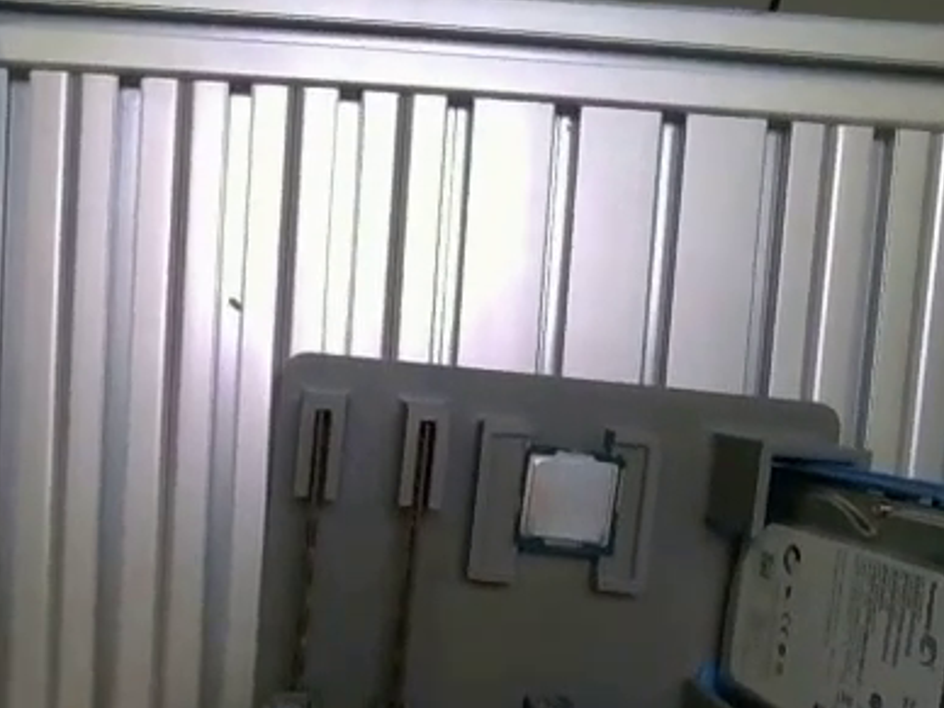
(1) If a tool sweeps the square processor chip at pixel <565, 497> rightward in the camera image, does the square processor chip at pixel <565, 497> get closer to the silver hard drive?
Solution: yes
(2) From which side of the photo should a sideways-moving cover start so that the square processor chip at pixel <565, 497> stays visible longer than the ram, left or right?
Solution: left
(3) From the camera's view, would pushing the silver hard drive on its left side make it slide toward the ram?
Solution: no
(4) If someone looks at this photo as it is, which side, right or left, should they search for the grey holder tray at pixel <638, 412>?
Solution: right
(5) Suppose the picture is shown in a mirror. Does the grey holder tray at pixel <638, 412> then appear on the right?
Solution: no
